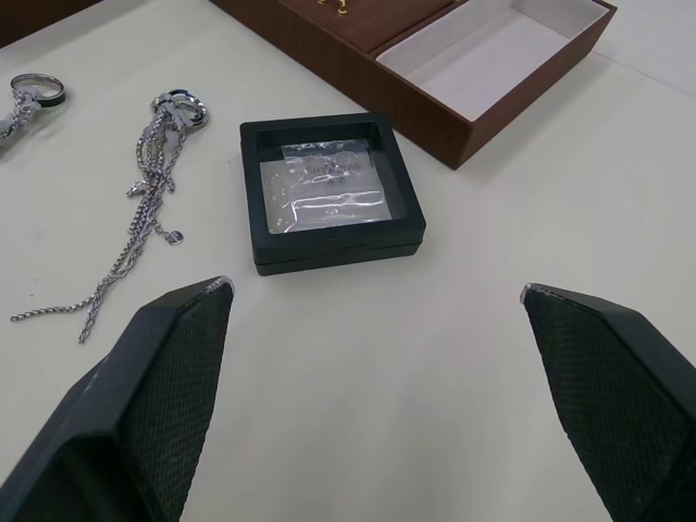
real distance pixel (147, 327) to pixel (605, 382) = 7.9 cm
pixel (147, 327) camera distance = 7.1 cm
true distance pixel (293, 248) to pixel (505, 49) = 20.2 cm
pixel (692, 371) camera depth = 6.3 cm
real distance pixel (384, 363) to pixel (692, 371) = 10.5 cm
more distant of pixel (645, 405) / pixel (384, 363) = pixel (384, 363)
